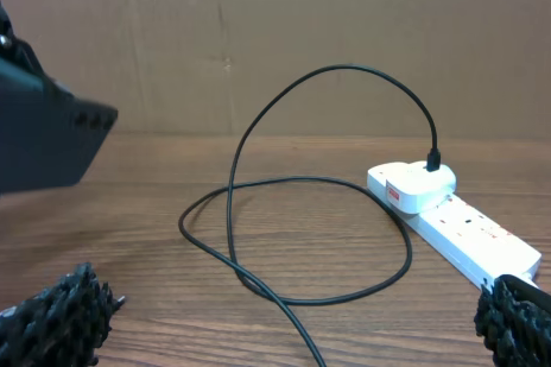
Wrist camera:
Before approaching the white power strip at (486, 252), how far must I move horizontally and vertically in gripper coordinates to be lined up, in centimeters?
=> right by 15.7, down by 14.7
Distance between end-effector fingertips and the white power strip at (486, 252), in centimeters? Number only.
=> 29.1
